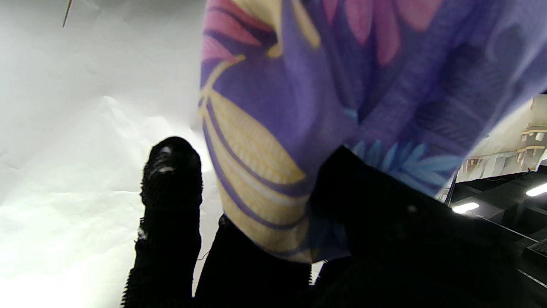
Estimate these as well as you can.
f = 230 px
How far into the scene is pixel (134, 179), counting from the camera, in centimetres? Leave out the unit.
58.3
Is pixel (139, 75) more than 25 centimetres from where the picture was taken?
yes
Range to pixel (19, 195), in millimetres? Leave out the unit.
451
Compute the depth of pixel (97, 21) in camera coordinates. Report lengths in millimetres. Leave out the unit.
458
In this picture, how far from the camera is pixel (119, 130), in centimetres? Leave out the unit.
52.0
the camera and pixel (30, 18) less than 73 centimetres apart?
yes
